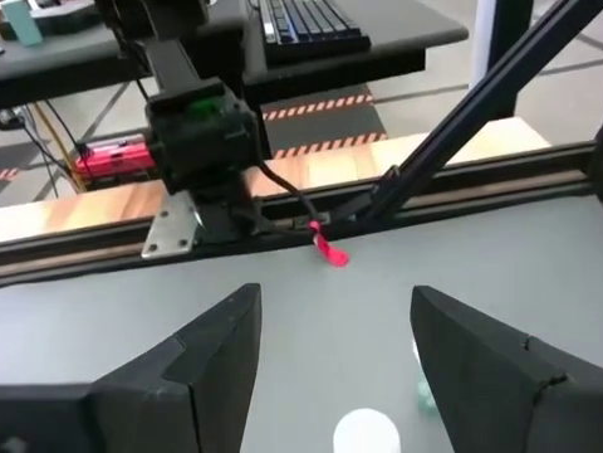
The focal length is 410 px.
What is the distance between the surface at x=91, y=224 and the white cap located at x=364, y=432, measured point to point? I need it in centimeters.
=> 41.6
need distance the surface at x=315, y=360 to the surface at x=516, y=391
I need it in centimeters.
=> 23.6
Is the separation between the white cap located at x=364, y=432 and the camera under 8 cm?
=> No.
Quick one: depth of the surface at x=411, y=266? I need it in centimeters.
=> 34.0
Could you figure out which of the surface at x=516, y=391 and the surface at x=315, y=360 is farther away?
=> surface at x=315, y=360
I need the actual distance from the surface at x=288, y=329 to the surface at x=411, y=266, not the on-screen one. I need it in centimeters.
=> 11.5
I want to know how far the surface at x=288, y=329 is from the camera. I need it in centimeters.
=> 31.2
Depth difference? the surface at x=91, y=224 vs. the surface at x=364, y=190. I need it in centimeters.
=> 6.4
